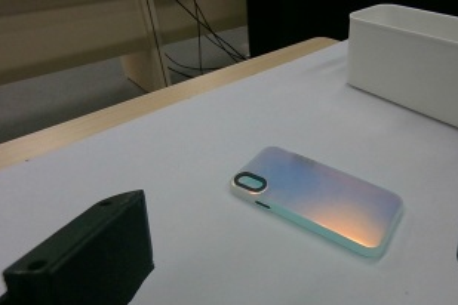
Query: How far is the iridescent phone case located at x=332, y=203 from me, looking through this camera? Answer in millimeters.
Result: 285 mm
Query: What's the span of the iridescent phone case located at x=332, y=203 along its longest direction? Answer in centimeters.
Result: 14.8 cm
